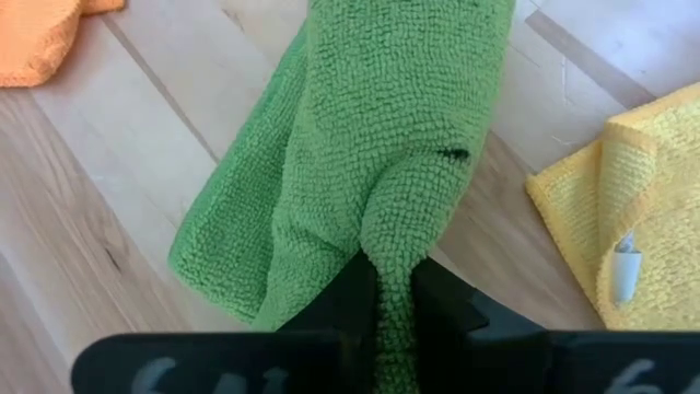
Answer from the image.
Could you check if the point at (176,188) is closer to the camera than 300 millimeters? yes
which is nearer, the point at (139,264) or the point at (166,21) point at (139,264)
How far is the point at (435,80) from where the picture was taken (mm)? A rough figure will do. Leave out the unit. 95
